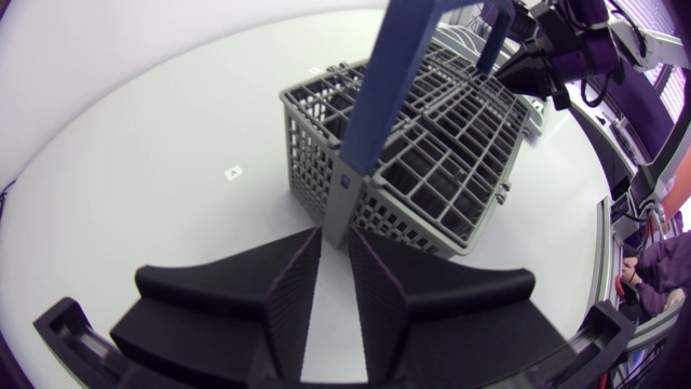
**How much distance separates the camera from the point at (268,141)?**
284 millimetres from the camera.

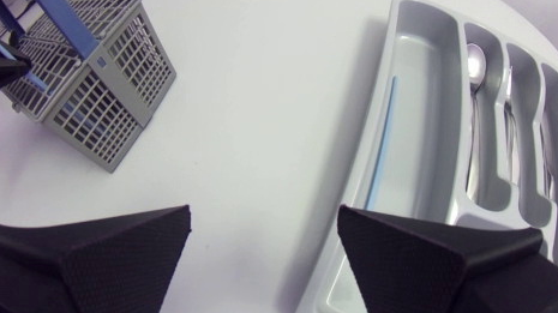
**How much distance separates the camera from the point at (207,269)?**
212 millimetres from the camera.

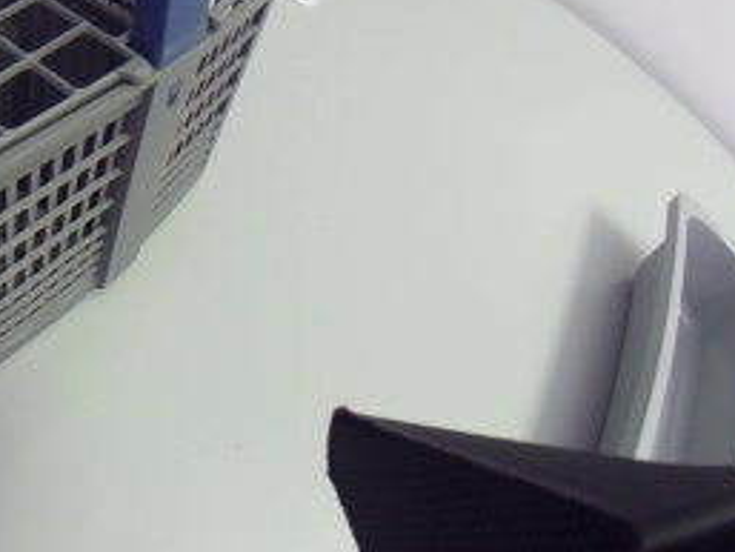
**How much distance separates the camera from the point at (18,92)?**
126 millimetres from the camera.

